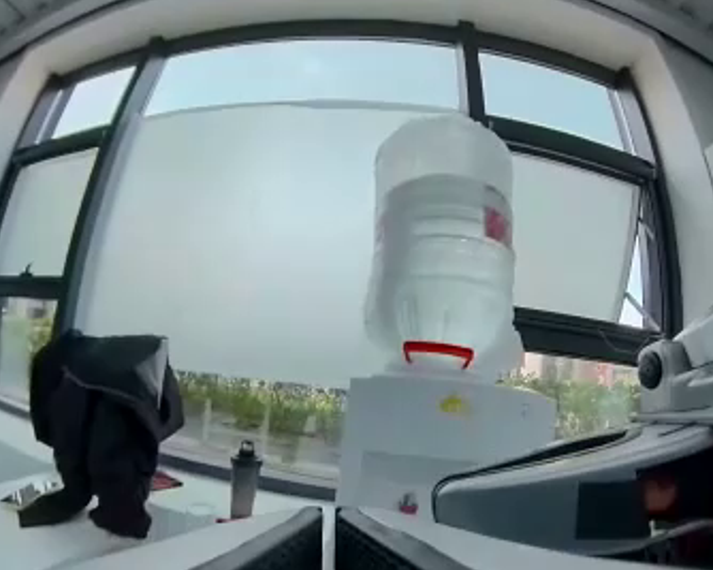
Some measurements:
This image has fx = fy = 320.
I want to know how far the small dark bottle at pixel (244, 475) is from the camera. About 74 cm
How far from the camera would you say pixel (58, 334) is? About 111 cm
I wonder if the black jacket at pixel (101, 428) is further away from the camera than pixel (80, 133). Return a boolean. False
depth of pixel (208, 404) About 111 cm
What depth does the camera see pixel (252, 227) at? About 128 cm
Which one is closer up, pixel (65, 398) or pixel (263, 472)? Pixel (65, 398)
